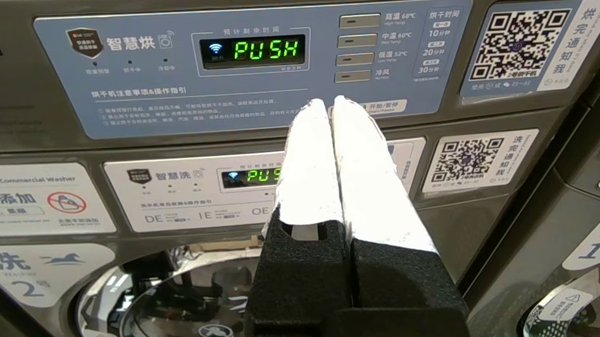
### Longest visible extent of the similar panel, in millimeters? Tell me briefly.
Measured end to end, the similar panel is approximately 279 mm.

